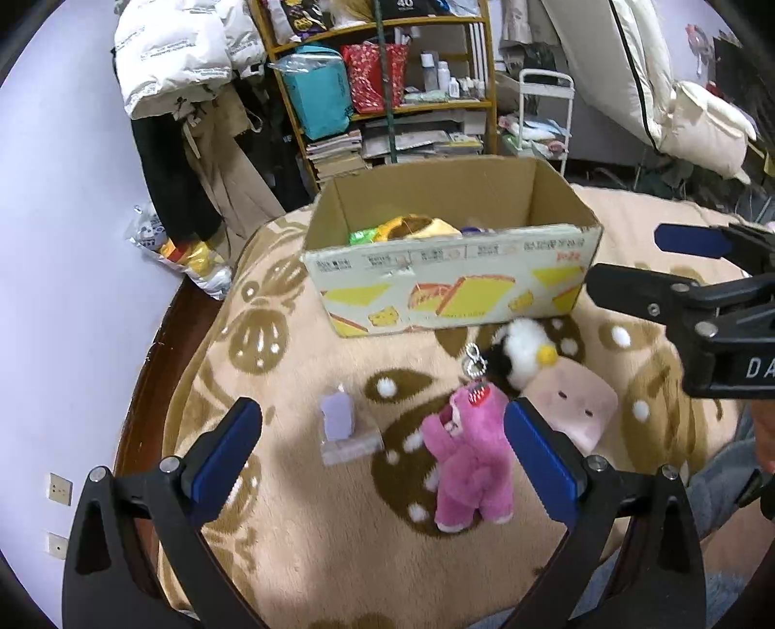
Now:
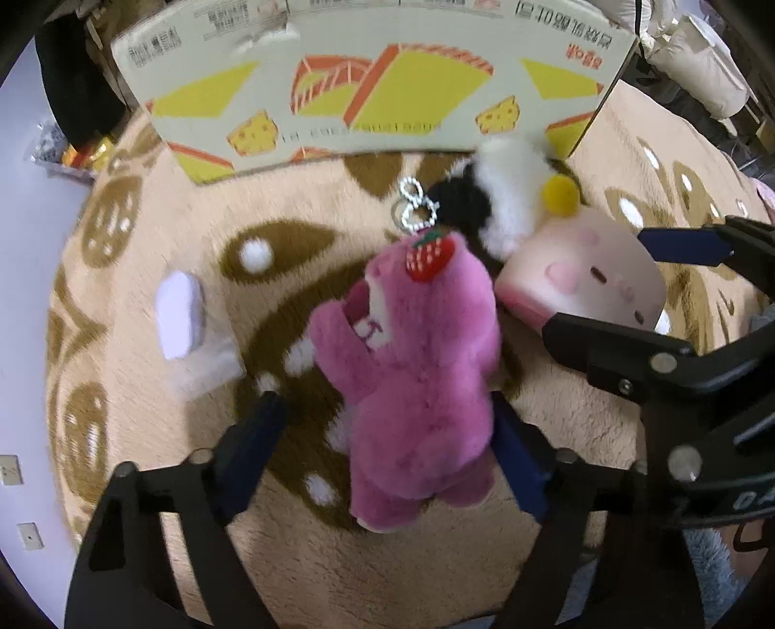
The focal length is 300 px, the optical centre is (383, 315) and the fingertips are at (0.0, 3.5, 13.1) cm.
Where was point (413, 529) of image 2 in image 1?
[467, 538]
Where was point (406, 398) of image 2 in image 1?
[468, 456]
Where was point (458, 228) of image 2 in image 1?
[493, 379]
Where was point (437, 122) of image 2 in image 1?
[486, 311]
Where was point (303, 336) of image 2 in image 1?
[415, 432]
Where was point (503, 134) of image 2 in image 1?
[523, 312]
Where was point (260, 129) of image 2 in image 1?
[388, 314]
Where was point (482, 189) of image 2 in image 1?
[507, 355]
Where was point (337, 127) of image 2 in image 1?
[431, 316]
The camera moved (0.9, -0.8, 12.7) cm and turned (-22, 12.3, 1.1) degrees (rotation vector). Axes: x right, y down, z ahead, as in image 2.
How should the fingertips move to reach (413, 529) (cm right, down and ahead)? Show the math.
Same point in image 1: (467, 538)
Lens distortion: too large to triangulate
Depth by eye ≈ 11.1 cm
Right of the camera ≈ 1.4 cm
Down from the camera ≈ 9.8 cm
Offset = (right, down, depth) − fingertips = (1.4, 9.8, 11.1) − (0.0, 3.5, 13.1) = (1.4, 6.3, -2.0) cm
Would closing now pinch that exact spot? no
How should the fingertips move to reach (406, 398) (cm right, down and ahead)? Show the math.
Same point in image 1: (468, 456)
Lens distortion: too large to triangulate
Depth by eye ≈ 9.1 cm
Right of the camera = (x − centre x) × depth / focal length = (406 − 383) × 9.1 / 300 = 0.7 cm
Down from the camera = (y − centre y) × depth / focal length = (398 − 315) × 9.1 / 300 = 2.5 cm
Offset = (right, down, depth) − fingertips = (0.7, 2.5, 9.1) − (0.0, 3.5, 13.1) = (0.7, -1.0, -4.0) cm
Would closing now pinch that exact spot? no
